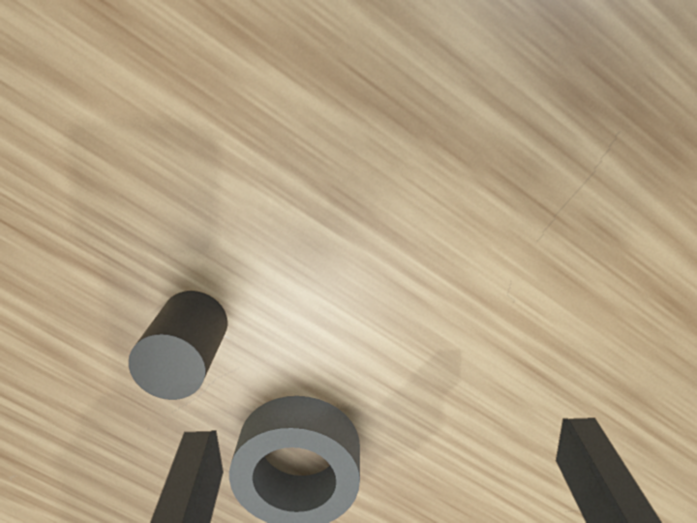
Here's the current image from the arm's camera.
distance from the cap at (179, 346) to the spot at (235, 24) is roughly 9.9 cm
Relative to the camera, the spot at (652, 364) sits at a depth of 20.3 cm.
Of the spot at (392, 3) and the spot at (349, 316), the one nearer the lens is the spot at (392, 3).
